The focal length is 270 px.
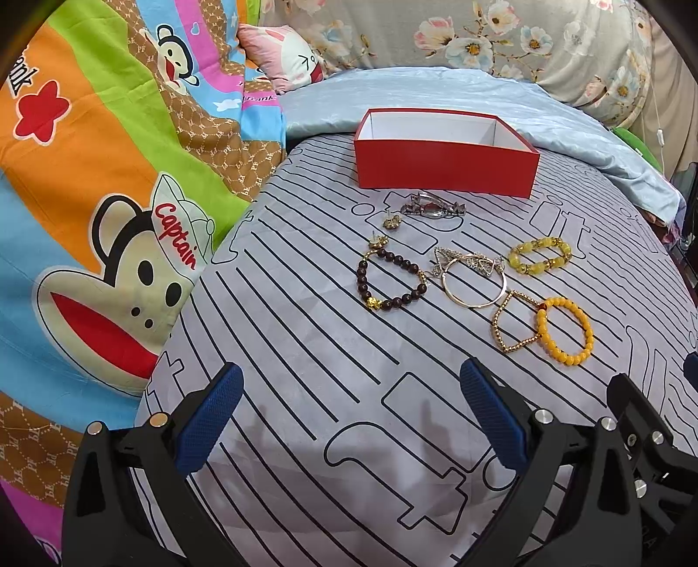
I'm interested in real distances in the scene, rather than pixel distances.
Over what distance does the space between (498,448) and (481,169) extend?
0.960 ft

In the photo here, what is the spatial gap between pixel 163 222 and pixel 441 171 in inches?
12.25

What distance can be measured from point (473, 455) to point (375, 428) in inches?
2.54

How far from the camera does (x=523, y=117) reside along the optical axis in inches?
17.85

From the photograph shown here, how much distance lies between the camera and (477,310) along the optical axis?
193mm

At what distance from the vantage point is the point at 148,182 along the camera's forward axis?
203mm

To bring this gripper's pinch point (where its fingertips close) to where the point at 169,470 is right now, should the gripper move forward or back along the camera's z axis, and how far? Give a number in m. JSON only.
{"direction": "back", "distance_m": 0.087}

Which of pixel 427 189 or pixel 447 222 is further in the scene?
pixel 427 189

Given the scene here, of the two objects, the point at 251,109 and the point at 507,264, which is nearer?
the point at 507,264

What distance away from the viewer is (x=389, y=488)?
0.393 ft

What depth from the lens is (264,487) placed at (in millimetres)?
124

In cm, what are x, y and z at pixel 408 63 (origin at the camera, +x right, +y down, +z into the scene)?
(26.3, -97.8, 87.7)

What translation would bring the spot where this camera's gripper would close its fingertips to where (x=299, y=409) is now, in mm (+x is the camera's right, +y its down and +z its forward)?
(-32, 47, 29)

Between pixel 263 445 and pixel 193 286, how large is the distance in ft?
0.608

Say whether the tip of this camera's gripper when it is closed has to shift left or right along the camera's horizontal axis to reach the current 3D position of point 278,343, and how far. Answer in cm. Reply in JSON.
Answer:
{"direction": "left", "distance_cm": 5.2}

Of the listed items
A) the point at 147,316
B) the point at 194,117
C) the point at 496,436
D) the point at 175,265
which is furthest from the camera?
the point at 194,117

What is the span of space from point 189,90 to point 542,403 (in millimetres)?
657

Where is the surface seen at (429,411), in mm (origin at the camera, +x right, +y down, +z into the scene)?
(51, 80, 149)

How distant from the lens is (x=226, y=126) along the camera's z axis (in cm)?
38.8

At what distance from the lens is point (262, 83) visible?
1.962ft

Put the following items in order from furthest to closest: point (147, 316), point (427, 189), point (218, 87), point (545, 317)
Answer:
point (218, 87), point (427, 189), point (147, 316), point (545, 317)

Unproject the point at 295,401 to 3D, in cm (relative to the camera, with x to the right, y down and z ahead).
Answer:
(-3.5, 7.8, 16.3)

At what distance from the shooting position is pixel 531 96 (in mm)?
689

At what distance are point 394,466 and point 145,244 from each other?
27.5cm

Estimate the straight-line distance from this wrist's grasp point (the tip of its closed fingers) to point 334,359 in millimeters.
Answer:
55

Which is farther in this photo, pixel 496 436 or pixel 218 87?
pixel 218 87

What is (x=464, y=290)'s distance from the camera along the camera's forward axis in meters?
0.207
